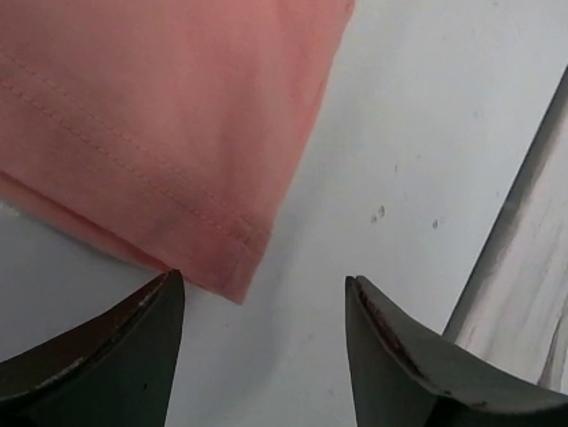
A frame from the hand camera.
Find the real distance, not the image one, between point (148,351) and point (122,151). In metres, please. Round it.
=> 0.06 m.
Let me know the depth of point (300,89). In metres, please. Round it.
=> 0.17 m.
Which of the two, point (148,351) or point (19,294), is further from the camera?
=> Point (19,294).
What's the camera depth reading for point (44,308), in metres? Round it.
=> 0.14 m.
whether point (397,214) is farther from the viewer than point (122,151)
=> Yes.
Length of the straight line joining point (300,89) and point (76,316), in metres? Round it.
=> 0.09 m.
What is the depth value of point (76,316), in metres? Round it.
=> 0.15 m.
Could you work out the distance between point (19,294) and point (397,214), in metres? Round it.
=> 0.15 m.
